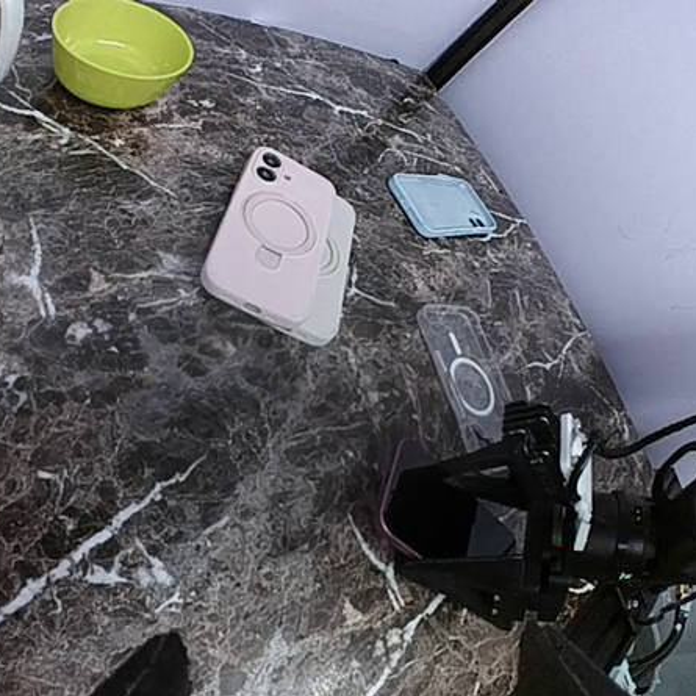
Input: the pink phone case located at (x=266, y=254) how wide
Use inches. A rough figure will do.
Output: around 3 inches
